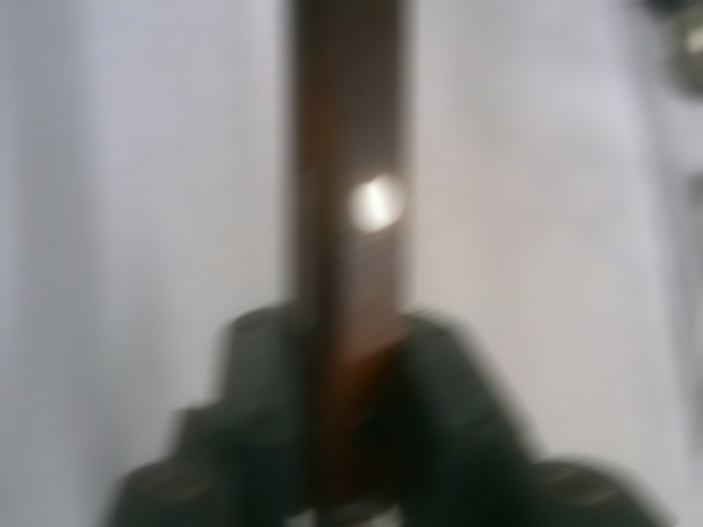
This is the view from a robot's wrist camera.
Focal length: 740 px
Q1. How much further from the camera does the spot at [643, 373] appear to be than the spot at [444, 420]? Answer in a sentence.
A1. From the camera, the spot at [643, 373] is more distant than the spot at [444, 420] by 149mm.

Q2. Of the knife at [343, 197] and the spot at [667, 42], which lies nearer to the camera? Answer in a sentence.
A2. Between the knife at [343, 197] and the spot at [667, 42], the one more in the foreground is the knife at [343, 197].

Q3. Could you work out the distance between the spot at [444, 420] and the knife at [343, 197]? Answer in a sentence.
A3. The direct distance between the spot at [444, 420] and the knife at [343, 197] works out to 25mm.

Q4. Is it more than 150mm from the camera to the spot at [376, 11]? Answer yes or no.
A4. No.

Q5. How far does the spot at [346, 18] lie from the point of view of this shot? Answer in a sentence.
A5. The picture puts the spot at [346, 18] at a depth of 77mm.

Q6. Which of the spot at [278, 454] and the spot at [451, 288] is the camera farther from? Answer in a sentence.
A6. As for the spot at [278, 454] and the spot at [451, 288], the farther away is the spot at [451, 288].

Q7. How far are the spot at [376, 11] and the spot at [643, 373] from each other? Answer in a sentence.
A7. In the real scene, the spot at [376, 11] and the spot at [643, 373] are separated by 176mm, point to point.

